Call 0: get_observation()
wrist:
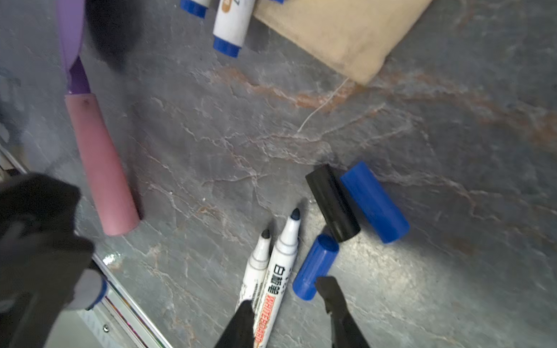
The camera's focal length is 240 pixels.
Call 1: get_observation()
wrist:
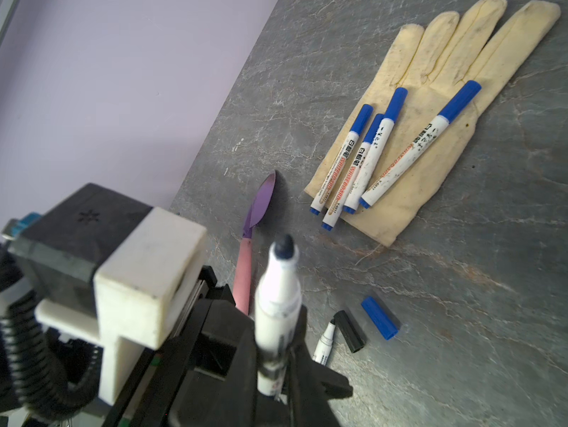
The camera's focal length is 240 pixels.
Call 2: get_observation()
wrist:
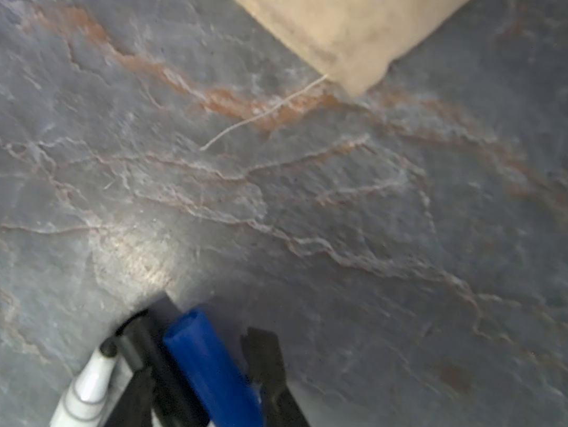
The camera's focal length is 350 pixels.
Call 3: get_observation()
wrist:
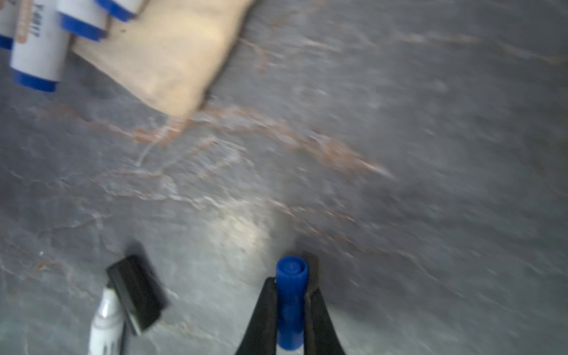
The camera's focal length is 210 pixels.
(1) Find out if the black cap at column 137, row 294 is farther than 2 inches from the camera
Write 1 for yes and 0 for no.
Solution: 1
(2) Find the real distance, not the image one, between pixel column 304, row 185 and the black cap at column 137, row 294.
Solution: 3.8 inches.
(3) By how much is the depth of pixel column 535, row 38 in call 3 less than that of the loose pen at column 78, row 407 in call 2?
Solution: 0.9 inches.
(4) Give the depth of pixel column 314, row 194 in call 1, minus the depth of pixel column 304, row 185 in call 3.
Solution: 8.5 inches.
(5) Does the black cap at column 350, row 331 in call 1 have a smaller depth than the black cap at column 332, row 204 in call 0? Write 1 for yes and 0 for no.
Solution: 0
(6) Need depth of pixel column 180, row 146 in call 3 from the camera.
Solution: 4.0 inches.
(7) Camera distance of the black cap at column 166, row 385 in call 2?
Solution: 3.7 inches.
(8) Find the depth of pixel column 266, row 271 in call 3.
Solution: 4.2 inches.
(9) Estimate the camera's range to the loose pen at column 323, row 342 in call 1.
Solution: 9.7 inches.
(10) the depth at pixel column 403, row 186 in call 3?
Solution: 3.5 inches.
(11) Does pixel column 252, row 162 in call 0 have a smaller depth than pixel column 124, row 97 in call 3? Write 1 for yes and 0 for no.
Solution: 0
